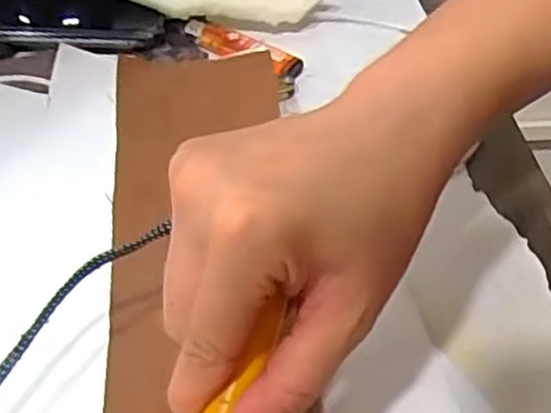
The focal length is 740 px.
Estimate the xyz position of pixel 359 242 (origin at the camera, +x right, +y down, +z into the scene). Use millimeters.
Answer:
(26, 11, 230)

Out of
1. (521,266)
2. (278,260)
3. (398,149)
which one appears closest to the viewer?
(278,260)

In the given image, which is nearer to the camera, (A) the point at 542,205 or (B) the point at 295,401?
(B) the point at 295,401

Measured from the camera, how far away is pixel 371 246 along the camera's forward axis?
23.4 cm

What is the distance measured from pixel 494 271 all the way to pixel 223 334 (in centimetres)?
19.3

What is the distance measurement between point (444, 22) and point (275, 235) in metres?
0.131

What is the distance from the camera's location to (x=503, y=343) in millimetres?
335

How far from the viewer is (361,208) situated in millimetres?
228

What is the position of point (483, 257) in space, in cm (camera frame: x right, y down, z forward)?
(10.9, 2.7, 37.9)

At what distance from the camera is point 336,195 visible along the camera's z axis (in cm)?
22.5

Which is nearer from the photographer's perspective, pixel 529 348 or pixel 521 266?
pixel 529 348

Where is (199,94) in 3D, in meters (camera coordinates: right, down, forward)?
(-0.043, -0.064, 0.422)

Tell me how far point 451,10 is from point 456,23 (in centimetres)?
1.1

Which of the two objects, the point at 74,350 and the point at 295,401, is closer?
the point at 295,401

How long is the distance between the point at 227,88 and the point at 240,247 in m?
0.229

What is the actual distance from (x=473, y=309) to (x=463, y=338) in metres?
0.021

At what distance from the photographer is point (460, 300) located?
354 mm

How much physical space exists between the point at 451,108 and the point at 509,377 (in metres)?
0.131

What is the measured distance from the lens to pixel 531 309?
13.88 inches

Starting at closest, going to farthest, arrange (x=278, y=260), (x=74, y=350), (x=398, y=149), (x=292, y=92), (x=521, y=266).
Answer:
1. (x=278, y=260)
2. (x=398, y=149)
3. (x=74, y=350)
4. (x=521, y=266)
5. (x=292, y=92)

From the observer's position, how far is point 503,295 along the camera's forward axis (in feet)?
1.177

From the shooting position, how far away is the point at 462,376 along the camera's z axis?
1.040 ft

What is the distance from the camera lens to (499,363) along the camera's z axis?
1.069 ft
